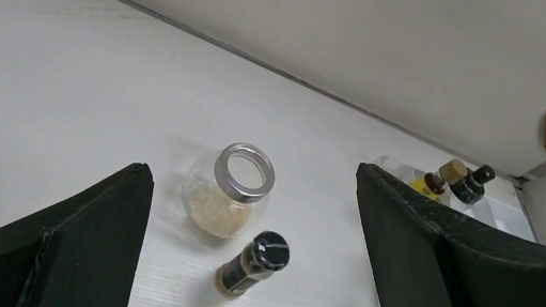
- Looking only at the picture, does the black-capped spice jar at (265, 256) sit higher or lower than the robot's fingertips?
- In the picture, the black-capped spice jar at (265, 256) appears lower than the robot's fingertips.
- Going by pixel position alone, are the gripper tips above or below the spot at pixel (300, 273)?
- In the shot, the gripper tips are above the spot at pixel (300, 273).
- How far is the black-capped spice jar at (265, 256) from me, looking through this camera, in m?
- 0.410 meters or so.
